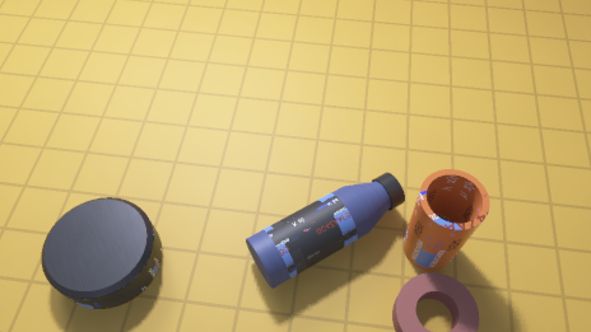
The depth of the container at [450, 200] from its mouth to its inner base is 7.6 centimeters.
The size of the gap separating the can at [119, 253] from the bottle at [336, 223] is 7.1 centimeters.
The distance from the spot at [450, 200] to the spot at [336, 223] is 8.9 centimeters.
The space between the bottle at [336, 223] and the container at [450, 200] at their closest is 1.6 centimeters.
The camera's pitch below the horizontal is 57 deg.
